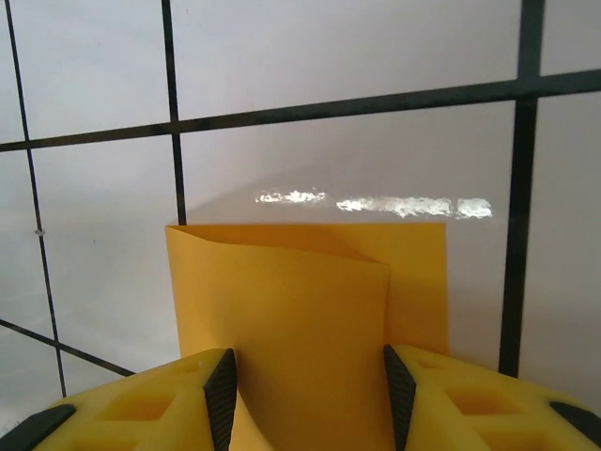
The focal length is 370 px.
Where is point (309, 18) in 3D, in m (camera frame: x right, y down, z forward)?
(0.002, -0.053, 0.093)

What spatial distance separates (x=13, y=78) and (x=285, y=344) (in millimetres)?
176

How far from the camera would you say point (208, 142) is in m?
0.116

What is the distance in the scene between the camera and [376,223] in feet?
0.304

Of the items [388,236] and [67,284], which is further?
[67,284]

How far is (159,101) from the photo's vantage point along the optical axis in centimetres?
12.4

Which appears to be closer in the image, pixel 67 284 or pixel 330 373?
pixel 330 373

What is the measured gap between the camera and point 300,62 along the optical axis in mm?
96

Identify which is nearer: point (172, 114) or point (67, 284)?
point (172, 114)

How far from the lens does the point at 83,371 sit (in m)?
0.179

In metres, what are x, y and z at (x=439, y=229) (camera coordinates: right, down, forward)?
(0.032, 0.000, 0.085)

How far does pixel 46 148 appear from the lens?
0.164 m

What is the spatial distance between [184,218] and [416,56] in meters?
0.086

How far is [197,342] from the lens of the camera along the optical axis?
0.125 metres

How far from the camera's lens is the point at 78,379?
7.19 inches

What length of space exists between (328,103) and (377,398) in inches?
3.01

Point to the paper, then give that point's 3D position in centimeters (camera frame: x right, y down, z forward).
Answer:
(283,301), at (-0.5, 1.9, 10.0)

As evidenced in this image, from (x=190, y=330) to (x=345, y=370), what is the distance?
0.059 meters
